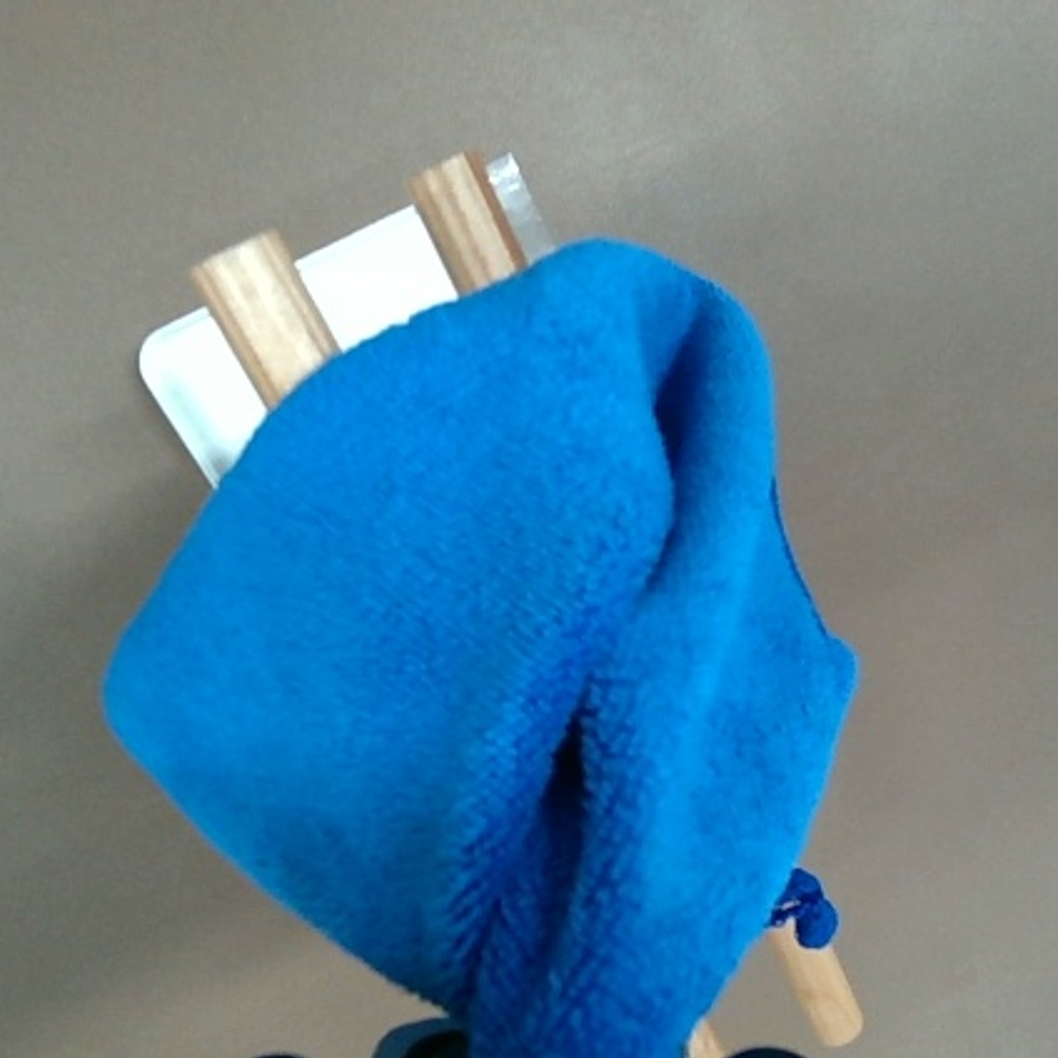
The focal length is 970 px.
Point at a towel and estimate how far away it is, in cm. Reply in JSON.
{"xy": [505, 702], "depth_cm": 10.5}
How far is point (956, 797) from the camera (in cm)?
38.5
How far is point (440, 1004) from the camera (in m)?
0.105
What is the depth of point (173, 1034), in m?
0.303
